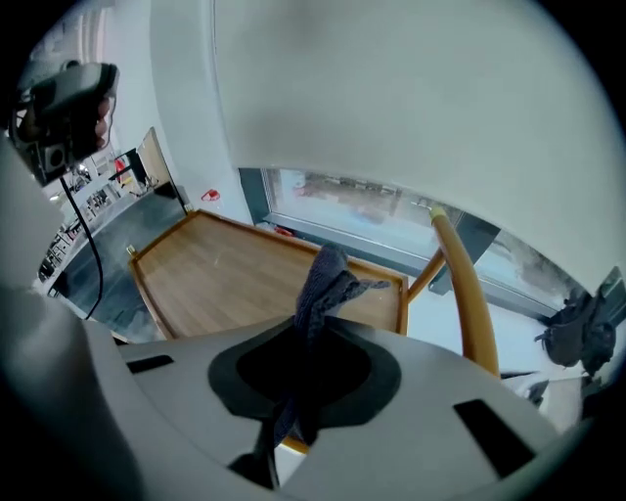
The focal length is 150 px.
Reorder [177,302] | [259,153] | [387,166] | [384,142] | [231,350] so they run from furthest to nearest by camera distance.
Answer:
[259,153]
[387,166]
[384,142]
[177,302]
[231,350]

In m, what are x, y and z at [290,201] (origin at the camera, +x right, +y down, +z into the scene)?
(-0.115, -0.276, 0.871)

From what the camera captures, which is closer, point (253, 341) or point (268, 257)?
point (253, 341)

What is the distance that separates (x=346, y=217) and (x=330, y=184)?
0.636 feet

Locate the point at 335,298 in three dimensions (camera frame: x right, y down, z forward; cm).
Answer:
(1.8, 3.6, 9.6)

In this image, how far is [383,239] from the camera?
0.65 m

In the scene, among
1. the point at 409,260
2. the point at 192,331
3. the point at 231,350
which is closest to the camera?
the point at 231,350

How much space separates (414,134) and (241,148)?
0.53m

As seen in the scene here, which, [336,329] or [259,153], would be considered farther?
[259,153]

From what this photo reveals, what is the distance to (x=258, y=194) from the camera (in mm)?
718

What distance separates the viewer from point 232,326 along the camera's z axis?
0.20 metres

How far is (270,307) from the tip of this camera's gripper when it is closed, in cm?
14.6

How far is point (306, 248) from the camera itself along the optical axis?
1.046ft

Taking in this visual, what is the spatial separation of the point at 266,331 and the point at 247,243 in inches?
11.92

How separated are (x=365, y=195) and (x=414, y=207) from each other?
22.9 cm

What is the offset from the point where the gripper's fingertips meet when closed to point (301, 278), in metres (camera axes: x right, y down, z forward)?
(-0.008, 0.008, 0.166)

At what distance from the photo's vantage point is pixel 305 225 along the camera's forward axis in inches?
29.68

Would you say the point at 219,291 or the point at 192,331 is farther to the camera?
the point at 219,291

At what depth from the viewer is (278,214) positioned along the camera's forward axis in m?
0.84

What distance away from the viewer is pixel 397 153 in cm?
25.9

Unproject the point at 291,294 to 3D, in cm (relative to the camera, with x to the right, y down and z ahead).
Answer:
(-3.1, 8.4, 25.0)

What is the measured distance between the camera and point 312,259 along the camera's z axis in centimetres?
30.5

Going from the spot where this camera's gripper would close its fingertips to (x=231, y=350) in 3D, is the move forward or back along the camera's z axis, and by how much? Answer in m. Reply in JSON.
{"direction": "back", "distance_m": 0.051}

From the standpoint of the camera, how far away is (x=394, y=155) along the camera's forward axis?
0.870 feet

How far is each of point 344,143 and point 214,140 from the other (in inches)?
19.21

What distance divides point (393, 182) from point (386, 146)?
84 millimetres

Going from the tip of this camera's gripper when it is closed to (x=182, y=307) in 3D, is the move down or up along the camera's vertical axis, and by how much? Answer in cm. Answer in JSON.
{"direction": "down", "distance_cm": 6.3}
